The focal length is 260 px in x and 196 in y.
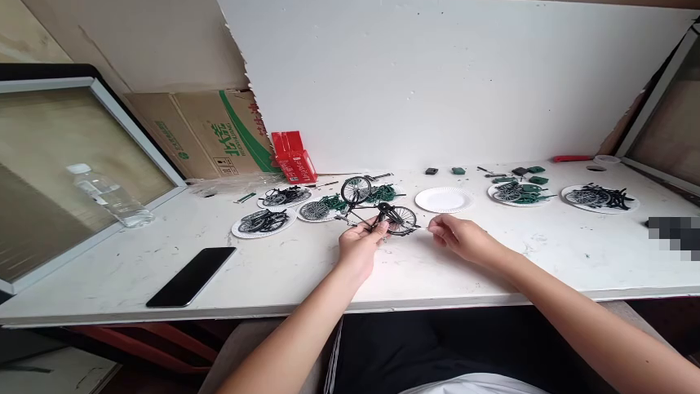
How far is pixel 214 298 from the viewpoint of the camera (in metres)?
0.482

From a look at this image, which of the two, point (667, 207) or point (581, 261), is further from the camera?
point (667, 207)

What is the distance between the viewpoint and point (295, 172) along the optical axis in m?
0.857

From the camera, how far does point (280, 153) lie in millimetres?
829

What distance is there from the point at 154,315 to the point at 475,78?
1372 mm

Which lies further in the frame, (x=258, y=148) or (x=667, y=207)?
(x=258, y=148)

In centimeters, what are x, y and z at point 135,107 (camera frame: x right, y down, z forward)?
(-60.9, -34.5, 88.4)

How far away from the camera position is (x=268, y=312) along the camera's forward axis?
46.0 cm

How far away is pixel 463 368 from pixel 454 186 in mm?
534

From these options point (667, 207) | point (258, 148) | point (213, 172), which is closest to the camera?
point (667, 207)

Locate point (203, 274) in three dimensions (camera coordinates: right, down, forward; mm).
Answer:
(-275, 201, 550)

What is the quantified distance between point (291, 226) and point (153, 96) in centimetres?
64.7

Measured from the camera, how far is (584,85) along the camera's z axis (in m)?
1.045

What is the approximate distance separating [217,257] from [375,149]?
2.133 ft

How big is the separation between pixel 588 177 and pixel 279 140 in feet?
2.997

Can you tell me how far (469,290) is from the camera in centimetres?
37.2

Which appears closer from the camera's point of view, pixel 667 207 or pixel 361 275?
pixel 361 275

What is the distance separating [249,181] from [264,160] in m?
0.129

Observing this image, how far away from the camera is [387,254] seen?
1.606 feet

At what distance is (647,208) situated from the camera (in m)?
0.469

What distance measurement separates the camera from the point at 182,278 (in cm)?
55.0

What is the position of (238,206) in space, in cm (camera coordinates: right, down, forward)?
(-31.1, 4.0, 81.3)

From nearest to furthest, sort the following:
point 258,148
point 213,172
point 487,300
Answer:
point 487,300 → point 258,148 → point 213,172
